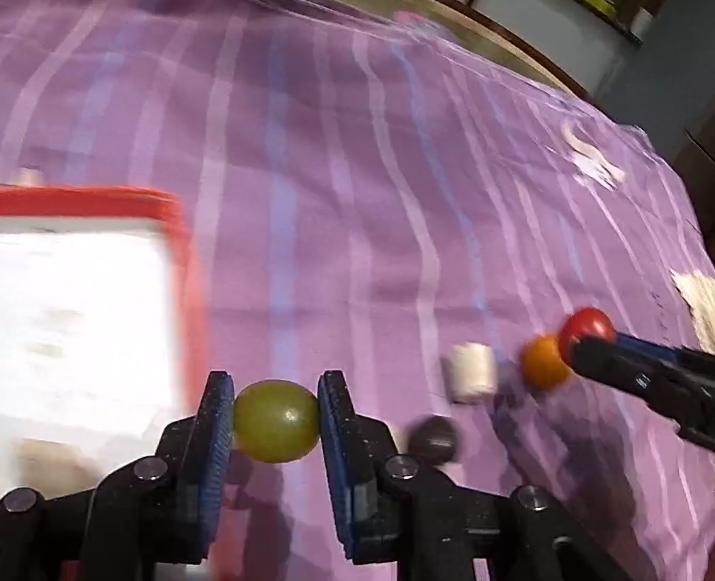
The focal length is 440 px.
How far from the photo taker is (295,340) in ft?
0.69

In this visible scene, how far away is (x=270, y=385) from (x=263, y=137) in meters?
0.21

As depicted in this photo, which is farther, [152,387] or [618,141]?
[618,141]

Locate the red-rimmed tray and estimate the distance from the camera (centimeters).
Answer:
(176,248), 18.9 centimeters

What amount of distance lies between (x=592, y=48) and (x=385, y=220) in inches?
71.37

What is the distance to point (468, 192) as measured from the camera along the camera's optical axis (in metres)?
0.33

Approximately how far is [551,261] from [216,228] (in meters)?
0.25

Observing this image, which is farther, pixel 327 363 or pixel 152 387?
pixel 327 363

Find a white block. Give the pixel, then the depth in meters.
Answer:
(471,372), 0.219 meters

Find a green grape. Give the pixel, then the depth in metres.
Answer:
[276,421], 0.109 metres

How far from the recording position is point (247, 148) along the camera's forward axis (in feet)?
0.86

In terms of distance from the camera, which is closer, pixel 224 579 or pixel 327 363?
pixel 224 579

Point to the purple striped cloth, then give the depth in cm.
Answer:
[314,163], 28.0 cm

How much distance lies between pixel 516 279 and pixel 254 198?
0.19m

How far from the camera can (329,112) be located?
1.043ft

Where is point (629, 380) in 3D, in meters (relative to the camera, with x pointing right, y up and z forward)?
(0.120, -0.039, 0.160)

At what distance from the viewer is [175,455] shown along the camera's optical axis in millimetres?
81

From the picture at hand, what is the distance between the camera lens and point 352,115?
1.078 feet

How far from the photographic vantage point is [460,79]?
0.44m

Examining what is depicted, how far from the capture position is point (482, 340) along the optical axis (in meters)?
0.26

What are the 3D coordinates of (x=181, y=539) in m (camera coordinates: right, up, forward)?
(-0.029, -0.045, 0.063)

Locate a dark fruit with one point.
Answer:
(434, 437)
